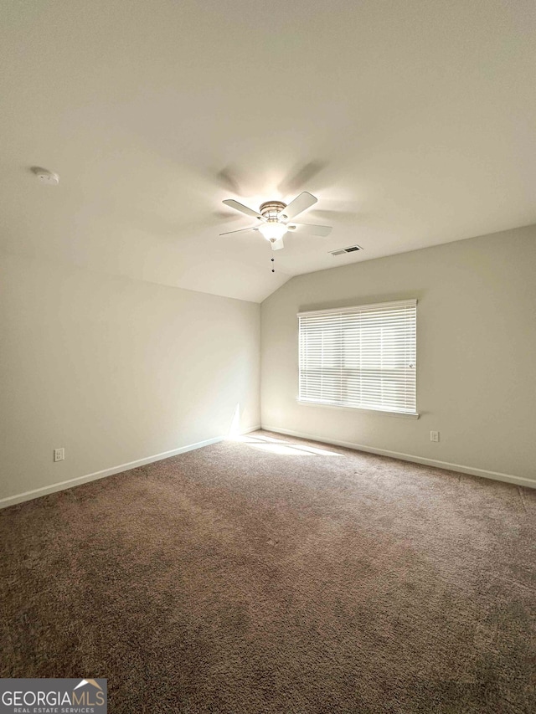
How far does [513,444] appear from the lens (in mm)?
3133

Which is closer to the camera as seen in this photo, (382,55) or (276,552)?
(382,55)

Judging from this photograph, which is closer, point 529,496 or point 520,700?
point 520,700

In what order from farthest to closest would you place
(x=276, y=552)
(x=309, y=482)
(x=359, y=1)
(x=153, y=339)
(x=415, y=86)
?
(x=153, y=339) → (x=309, y=482) → (x=276, y=552) → (x=415, y=86) → (x=359, y=1)

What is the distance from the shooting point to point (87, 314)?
10.8 ft

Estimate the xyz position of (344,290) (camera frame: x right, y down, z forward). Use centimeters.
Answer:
(115, -101, 440)

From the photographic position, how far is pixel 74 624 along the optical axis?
4.96 feet

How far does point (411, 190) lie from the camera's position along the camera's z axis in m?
2.37

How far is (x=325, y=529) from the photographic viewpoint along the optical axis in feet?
7.72

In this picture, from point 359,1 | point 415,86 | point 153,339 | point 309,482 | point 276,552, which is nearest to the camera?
point 359,1

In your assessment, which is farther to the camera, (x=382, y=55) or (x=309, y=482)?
(x=309, y=482)

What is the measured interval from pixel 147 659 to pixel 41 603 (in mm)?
790

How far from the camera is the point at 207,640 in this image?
4.69 feet

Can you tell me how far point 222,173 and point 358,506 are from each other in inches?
118

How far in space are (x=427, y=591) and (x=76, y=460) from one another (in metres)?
3.36

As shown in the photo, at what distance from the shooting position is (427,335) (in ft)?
12.0

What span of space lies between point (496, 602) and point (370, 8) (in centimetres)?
291

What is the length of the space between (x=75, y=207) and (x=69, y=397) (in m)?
1.90

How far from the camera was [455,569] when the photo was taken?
1.91 meters

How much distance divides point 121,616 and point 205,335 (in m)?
3.43

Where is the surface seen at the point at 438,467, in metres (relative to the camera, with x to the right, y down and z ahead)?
(2.09, 1.35, 3.59)

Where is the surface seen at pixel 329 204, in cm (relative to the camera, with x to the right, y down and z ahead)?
(54, -134, 257)

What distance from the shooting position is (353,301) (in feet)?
14.1
